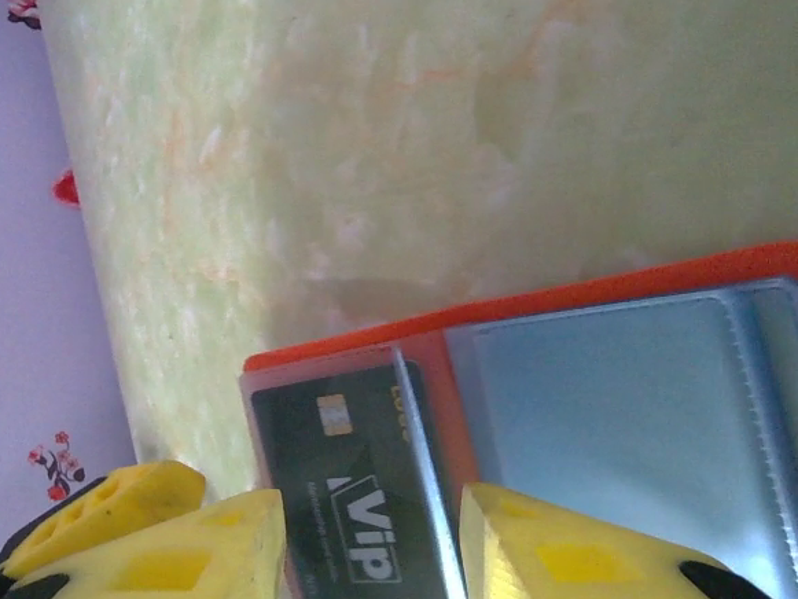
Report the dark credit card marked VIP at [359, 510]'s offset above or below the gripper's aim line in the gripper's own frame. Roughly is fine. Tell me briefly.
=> Move 0.04 m down.
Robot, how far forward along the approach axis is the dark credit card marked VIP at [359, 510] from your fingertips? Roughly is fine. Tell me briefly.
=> The dark credit card marked VIP at [359, 510]: 0.04 m.
